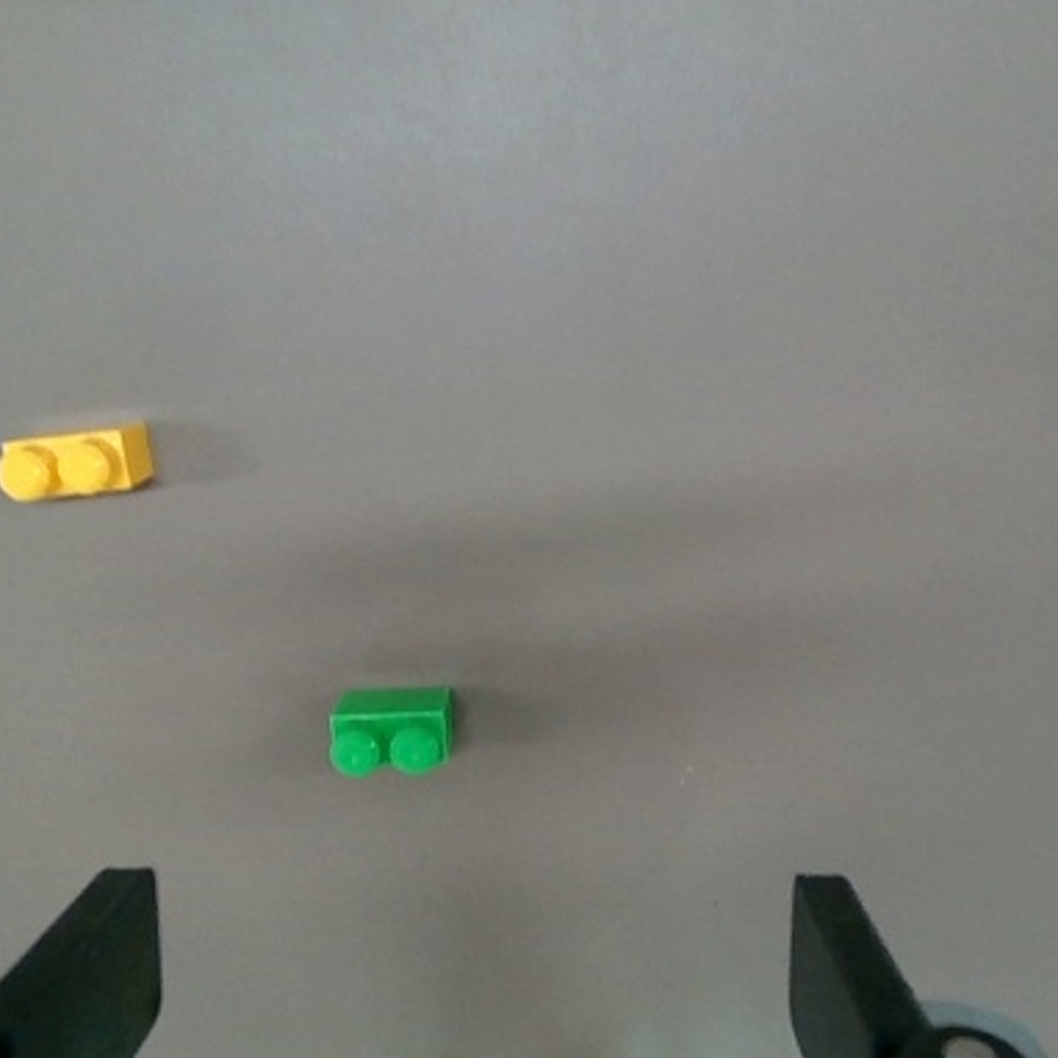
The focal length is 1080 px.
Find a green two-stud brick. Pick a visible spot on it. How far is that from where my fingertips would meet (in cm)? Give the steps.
Where the fingertips would meet: at (481, 896), depth ≈ 16.4 cm
Green two-stud brick: at (389, 727), depth ≈ 57.7 cm
Ahead = object depth − fingertip depth = 57.7 − 16.4 = 41.3 cm
Right of the fingertips ≈ -7.5 cm
Down from the fingertips ≈ 6.4 cm
Distance = √(ahead² + right² + down²) = √(41.3² + (-7.5)² + 6.4²) = 42.5 cm
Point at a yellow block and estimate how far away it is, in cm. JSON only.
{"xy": [112, 458], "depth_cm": 54.7}
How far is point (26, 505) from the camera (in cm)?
59.3
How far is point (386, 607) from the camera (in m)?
0.609
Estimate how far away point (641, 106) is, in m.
0.557
